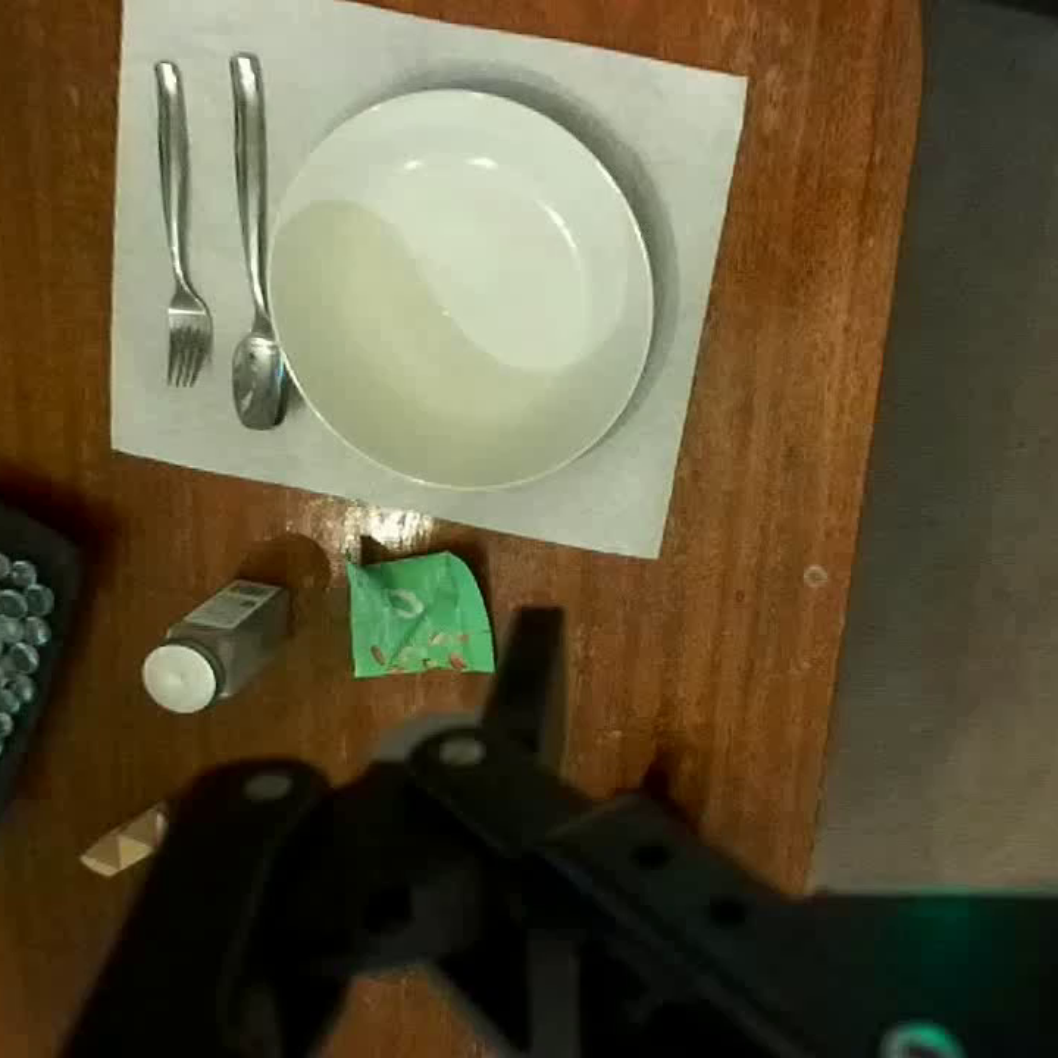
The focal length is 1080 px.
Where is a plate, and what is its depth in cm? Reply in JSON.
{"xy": [463, 294], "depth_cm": 62.2}
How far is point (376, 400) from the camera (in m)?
0.635
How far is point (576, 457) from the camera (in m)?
0.615
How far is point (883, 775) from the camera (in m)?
1.517
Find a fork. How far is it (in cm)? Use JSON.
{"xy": [180, 234], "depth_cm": 63.4}
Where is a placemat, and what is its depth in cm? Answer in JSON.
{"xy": [610, 494], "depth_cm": 65.3}
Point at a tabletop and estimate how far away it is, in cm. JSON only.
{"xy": [742, 647], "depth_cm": 67.4}
